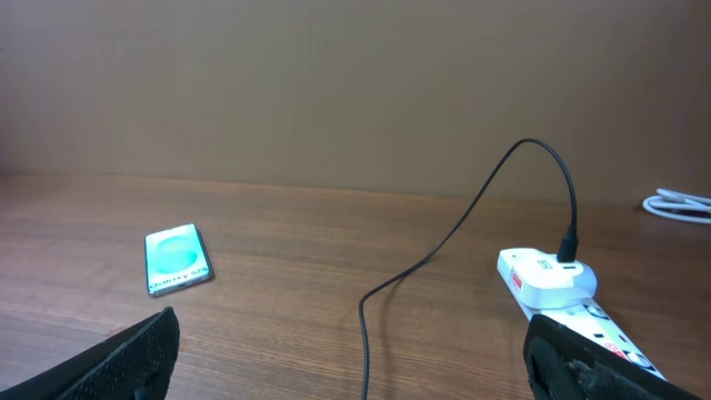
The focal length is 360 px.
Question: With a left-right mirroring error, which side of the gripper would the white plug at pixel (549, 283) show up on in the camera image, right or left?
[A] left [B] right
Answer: A

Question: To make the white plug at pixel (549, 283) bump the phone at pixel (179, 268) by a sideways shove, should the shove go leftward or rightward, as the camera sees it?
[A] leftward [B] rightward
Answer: A

